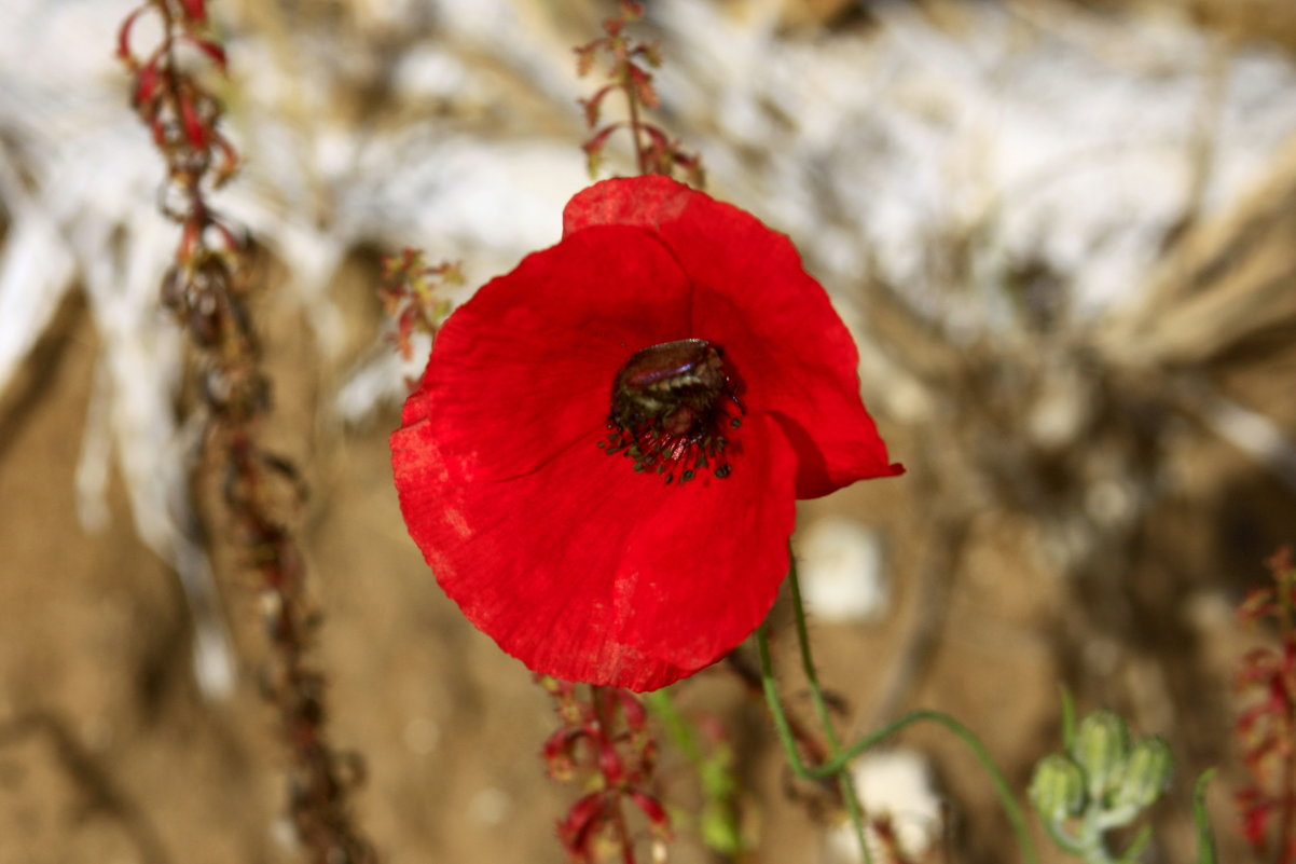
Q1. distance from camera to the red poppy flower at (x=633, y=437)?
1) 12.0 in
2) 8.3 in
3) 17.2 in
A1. 2

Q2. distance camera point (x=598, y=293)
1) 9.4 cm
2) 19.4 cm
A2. 2

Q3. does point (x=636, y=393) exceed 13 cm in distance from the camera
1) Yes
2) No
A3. 1

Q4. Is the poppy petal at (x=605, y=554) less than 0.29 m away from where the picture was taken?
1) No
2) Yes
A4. 2

